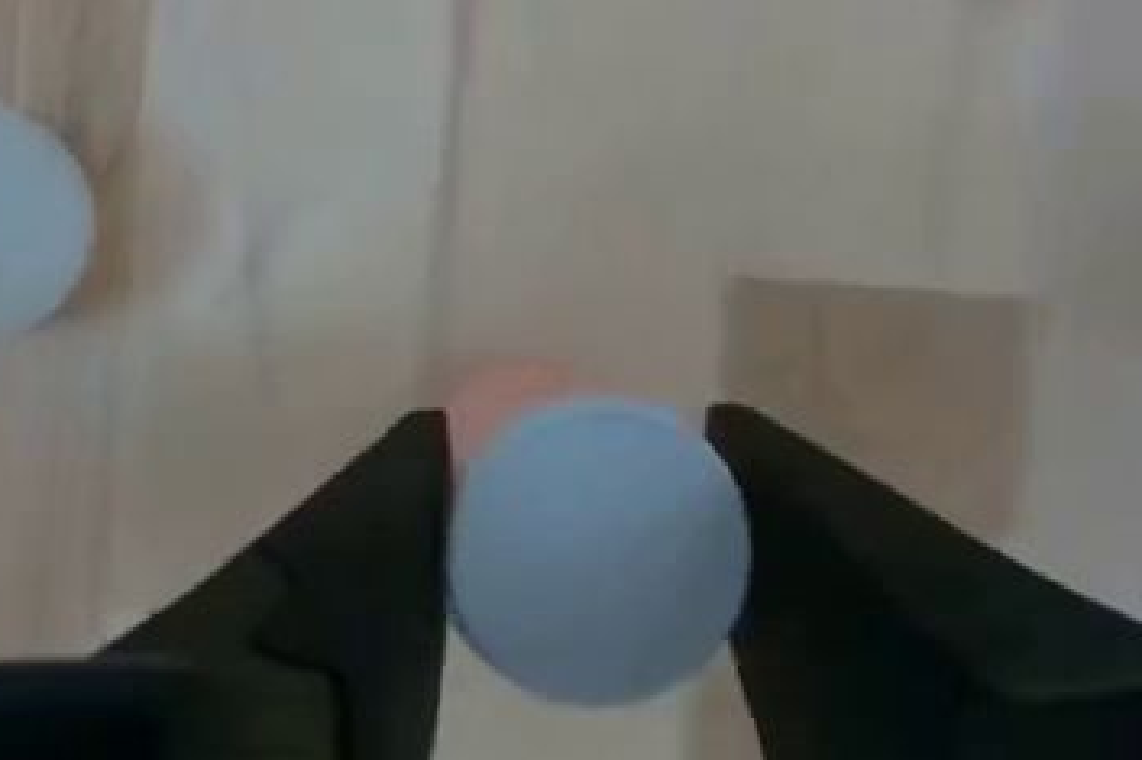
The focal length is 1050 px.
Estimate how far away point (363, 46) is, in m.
0.152
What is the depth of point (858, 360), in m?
0.155
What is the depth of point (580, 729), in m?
0.155
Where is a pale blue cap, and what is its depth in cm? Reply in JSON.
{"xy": [600, 554], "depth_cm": 8.7}
